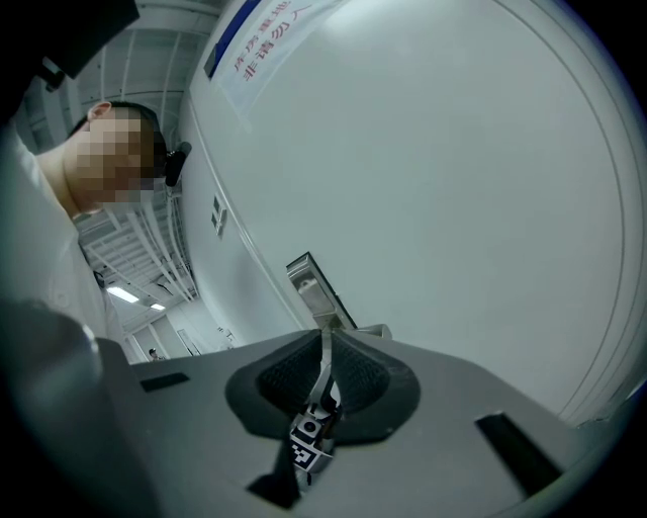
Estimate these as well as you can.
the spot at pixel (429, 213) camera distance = 14 centimetres
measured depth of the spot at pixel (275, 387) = 6 centimetres
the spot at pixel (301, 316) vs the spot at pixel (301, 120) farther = the spot at pixel (301, 316)
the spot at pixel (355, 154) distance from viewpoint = 16 centimetres
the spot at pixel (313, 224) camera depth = 24 centimetres
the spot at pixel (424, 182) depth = 13 centimetres
